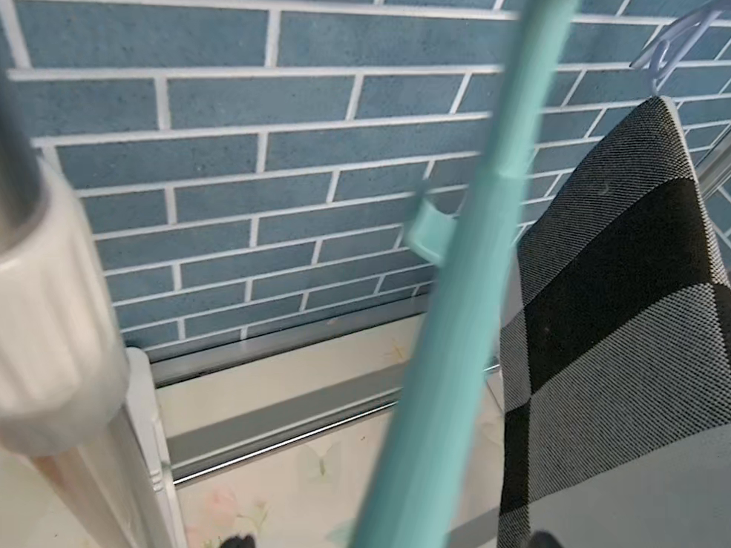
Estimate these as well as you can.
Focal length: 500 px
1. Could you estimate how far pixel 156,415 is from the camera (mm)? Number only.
452
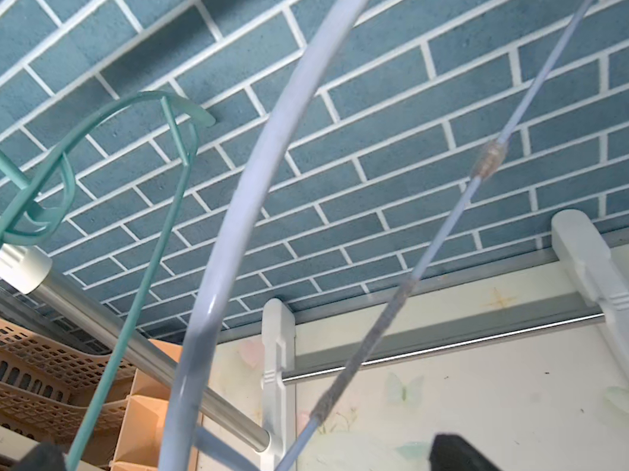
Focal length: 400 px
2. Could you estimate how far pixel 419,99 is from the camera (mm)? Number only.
407
